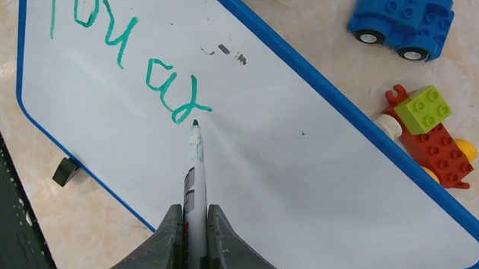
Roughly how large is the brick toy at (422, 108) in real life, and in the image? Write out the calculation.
True size ≈ 3.4 cm
Edge pixels: (412, 94), (435, 126)
Size in pixels = sqrt((435 - 412)^2 + (126 - 94)^2) = 39 px
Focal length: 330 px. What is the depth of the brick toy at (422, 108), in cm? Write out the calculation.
Depth = focal length * true size / size in pixels = 330 * 3.4 / 39 = 28.8 cm
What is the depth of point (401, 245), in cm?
17.5
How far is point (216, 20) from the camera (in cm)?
15.4
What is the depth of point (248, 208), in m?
0.22
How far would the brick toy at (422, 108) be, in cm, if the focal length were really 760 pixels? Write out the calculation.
Depth = focal length * true size / size in pixels = 760 * 3.4 / 39 = 66.3 cm
